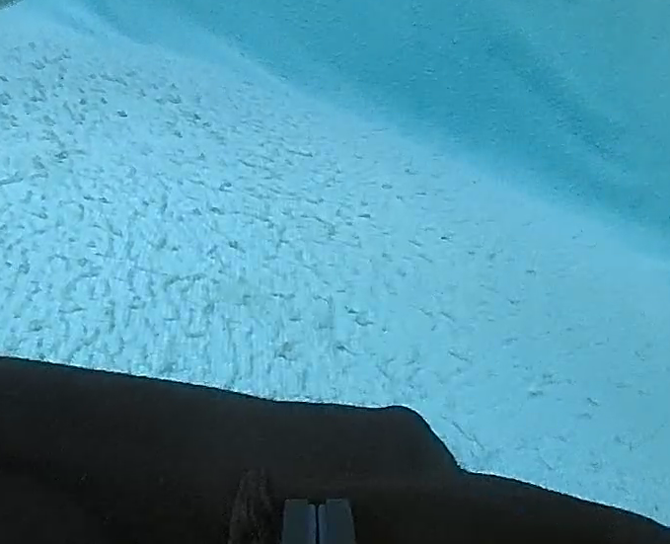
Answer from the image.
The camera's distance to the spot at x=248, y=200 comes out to 289 millimetres.
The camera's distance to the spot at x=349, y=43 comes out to 518 millimetres.
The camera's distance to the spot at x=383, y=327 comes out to 245 millimetres.
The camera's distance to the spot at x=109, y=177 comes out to 254 millimetres.
